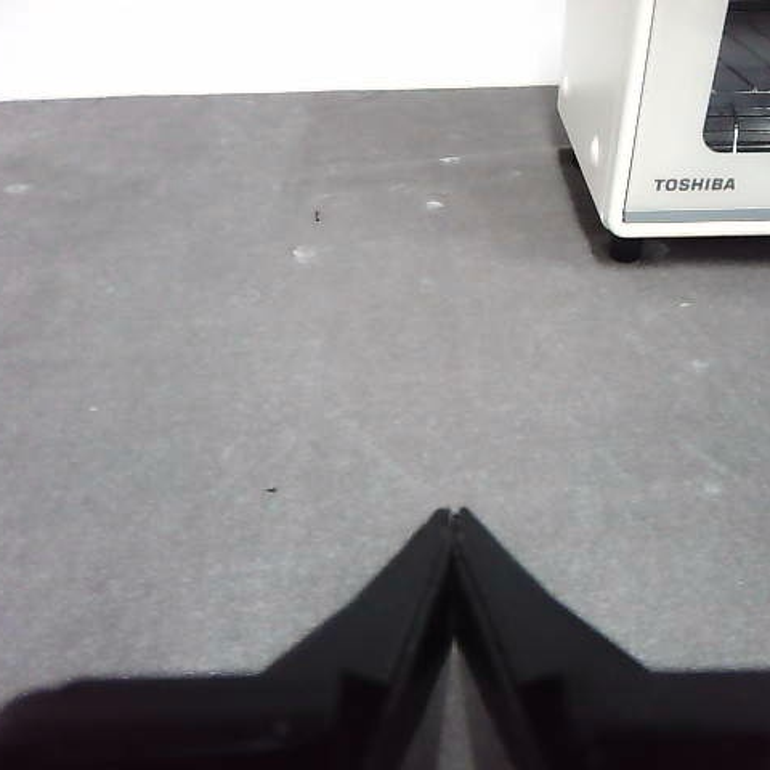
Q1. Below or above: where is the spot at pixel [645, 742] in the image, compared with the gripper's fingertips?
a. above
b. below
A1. b. below

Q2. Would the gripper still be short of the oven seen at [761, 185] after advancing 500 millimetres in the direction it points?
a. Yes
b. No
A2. b. No

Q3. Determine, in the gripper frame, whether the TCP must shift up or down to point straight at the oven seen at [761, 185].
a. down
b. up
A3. b. up

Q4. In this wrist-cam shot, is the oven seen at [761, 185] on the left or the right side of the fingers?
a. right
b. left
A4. a. right

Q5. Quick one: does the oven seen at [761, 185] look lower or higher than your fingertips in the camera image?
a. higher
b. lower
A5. a. higher

